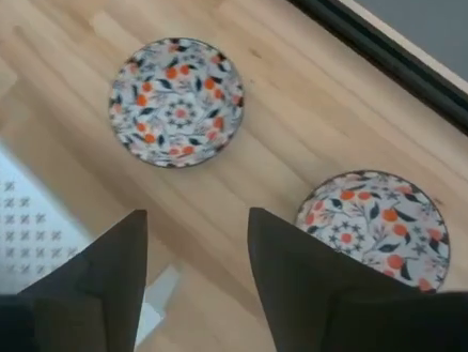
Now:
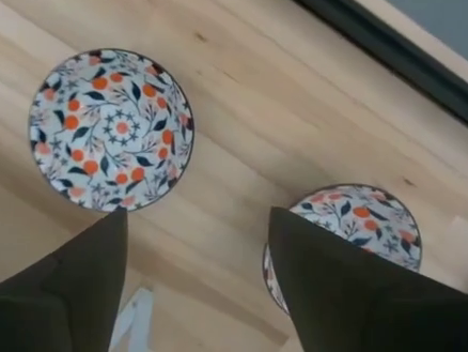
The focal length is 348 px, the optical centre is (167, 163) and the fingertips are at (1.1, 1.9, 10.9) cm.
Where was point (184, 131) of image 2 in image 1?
[234, 109]
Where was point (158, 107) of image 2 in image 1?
[214, 98]
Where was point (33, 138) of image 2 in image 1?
[113, 97]
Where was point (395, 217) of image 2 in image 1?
[422, 214]
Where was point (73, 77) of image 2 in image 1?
[153, 60]
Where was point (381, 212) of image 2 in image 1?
[409, 211]
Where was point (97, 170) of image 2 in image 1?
[154, 142]
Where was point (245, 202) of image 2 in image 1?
[278, 198]
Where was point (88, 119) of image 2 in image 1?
[154, 102]
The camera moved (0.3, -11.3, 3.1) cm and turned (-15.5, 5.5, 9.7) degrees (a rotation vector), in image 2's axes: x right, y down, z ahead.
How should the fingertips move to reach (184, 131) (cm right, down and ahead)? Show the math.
Match in image 1: (234, 109)
Lens distortion: small
With the camera's turn undone = (234, 109) rotated by (15.5, -5.5, -9.7) degrees = (185, -1)
Parallax in y = -1 - 131 = -132 px
Pixels from centre = -1 - 163 = -164 px
Depth = (focal length * move down - pixels from centre * move ahead) / parallax = (348 * (-11.3) - (-164) * 3.1) / (-132) = (-3932.4 - (-508.4)) / (-132) = -3424 / (-132) = 25.9 cm
Right of the camera = (x - centre x) * depth / focal length = (184 - 167) * 25.9 / 348 = 1.3 cm
Down from the camera = (y - centre y) * depth / focal length = (131 - 163) * 25.9 / 348 = -2.4 cm
Offset = (right, down, depth) - fingertips = (1.3, -2.4, 25.9) - (1.1, 1.9, 10.9) = (0.2, -4.3, 15.0) cm
Would the fingertips close on that exact spot? no
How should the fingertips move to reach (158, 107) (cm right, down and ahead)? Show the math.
Match in image 1: (214, 98)
Lens distortion: small
With the camera's turn undone = (214, 98) rotated by (15.5, -5.5, -9.7) degrees = (162, -11)
Parallax in y = -11 - 107 = -118 px
Pixels from centre = -11 - 163 = -174 px
Depth = (focal length * move down - pixels from centre * move ahead) / parallax = (348 * (-11.3) - (-174) * 3.1) / (-118) = (-3932.4 - (-539.4)) / (-118) = -3393 / (-118) = 28.8 cm
Right of the camera = (x - centre x) * depth / focal length = (158 - 167) * 28.8 / 348 = -0.7 cm
Down from the camera = (y - centre y) * depth / focal length = (107 - 163) * 28.8 / 348 = -4.6 cm
Offset = (right, down, depth) - fingertips = (-0.7, -4.6, 28.8) - (1.1, 1.9, 10.9) = (-1.8, -6.5, 17.9) cm
Would the fingertips close on that exact spot? no
